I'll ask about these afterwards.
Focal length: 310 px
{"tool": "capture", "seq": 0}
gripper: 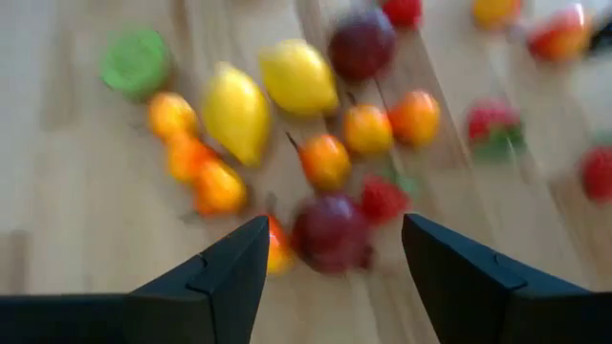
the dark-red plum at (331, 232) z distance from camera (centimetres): 16
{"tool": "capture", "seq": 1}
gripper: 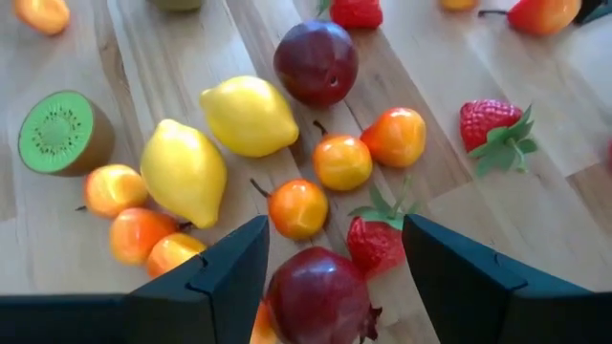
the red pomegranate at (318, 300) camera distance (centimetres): 13
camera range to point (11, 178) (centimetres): 21
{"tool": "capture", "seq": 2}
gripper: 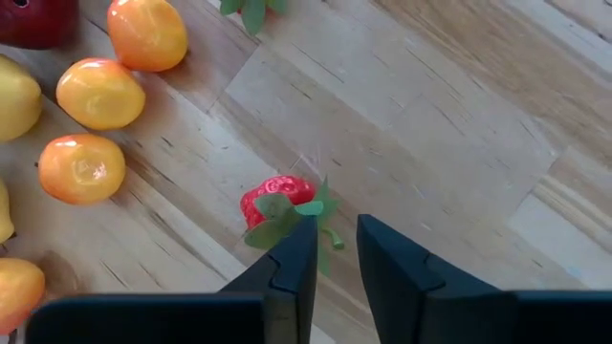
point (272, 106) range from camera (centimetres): 14
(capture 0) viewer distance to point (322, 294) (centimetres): 19
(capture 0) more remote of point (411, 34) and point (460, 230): point (411, 34)
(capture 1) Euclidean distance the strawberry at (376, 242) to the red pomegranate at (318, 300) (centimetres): 4
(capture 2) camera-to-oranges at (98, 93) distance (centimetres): 13
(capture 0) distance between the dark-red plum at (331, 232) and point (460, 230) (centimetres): 9
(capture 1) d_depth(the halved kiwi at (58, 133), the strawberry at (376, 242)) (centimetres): 3
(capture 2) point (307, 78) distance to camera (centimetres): 14
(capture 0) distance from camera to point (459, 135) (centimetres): 21
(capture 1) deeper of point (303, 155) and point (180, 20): point (180, 20)
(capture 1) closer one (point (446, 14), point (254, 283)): point (254, 283)
